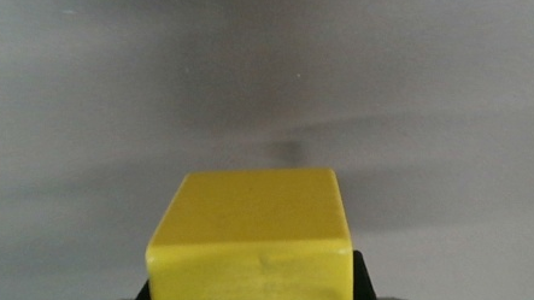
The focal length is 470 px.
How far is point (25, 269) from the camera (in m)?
0.219
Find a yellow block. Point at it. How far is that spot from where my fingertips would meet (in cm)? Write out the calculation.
Where the fingertips would meet: pixel (262, 272), depth ≈ 16.4 cm
Yellow block: pixel (248, 254), depth ≈ 11.3 cm
Ahead = object depth − fingertip depth = 11.3 − 16.4 = -5.1 cm
Right of the fingertips ≈ 0.0 cm
Down from the fingertips ≈ -2.3 cm
Straight-line distance = √(ahead² + right² + down²) = √((-5.1)² + 0.0² + (-2.3)²) = 5.6 cm
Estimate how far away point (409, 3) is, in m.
0.170
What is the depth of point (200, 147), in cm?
19.3
